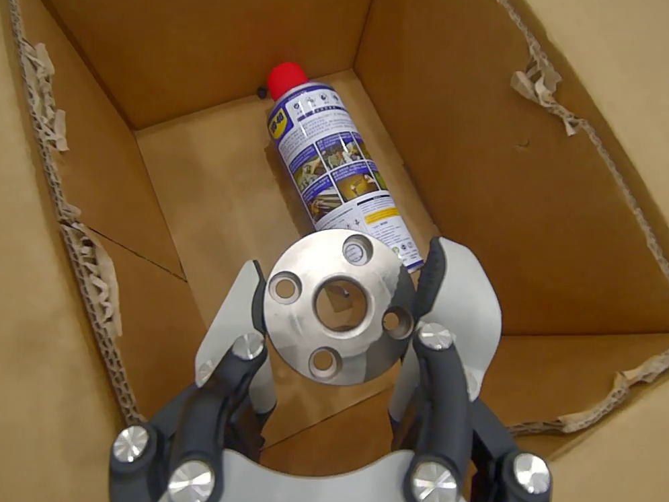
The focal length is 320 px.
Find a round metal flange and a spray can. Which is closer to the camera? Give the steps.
Round metal flange: pixel (333, 307), depth ≈ 25.7 cm
Spray can: pixel (339, 175), depth ≈ 22.1 cm
Comparison: 22.1 < 25.7
Answer: spray can
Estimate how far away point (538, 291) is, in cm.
20.9
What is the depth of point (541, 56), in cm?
15.3
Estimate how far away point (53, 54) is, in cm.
14.8
